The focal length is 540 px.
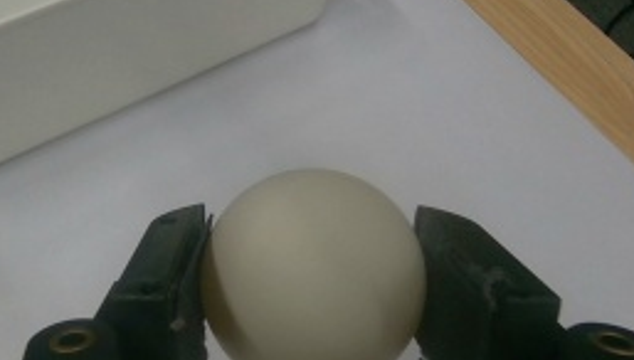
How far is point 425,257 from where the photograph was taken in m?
0.096

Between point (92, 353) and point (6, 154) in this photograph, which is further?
point (6, 154)

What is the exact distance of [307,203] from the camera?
0.091 metres

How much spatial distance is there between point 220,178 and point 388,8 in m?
0.176

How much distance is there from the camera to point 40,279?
9.78 inches

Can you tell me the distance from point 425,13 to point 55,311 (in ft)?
0.991

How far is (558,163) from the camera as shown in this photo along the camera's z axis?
345 mm

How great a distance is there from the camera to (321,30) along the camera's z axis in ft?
1.183

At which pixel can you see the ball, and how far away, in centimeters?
(314,284), 8.3 centimeters

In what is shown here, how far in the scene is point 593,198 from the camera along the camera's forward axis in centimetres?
33.7

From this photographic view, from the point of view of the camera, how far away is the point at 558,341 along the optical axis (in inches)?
2.90

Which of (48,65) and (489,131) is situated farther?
(489,131)

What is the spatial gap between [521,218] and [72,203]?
0.820 feet

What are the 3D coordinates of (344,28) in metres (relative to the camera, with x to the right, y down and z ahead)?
(0.017, -0.099, 0.366)

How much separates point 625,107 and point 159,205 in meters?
0.328

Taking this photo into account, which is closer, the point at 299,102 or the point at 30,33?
the point at 30,33

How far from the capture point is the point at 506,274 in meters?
0.080

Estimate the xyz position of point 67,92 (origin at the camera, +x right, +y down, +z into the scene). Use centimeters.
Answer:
(-12.3, -4.4, 25.7)
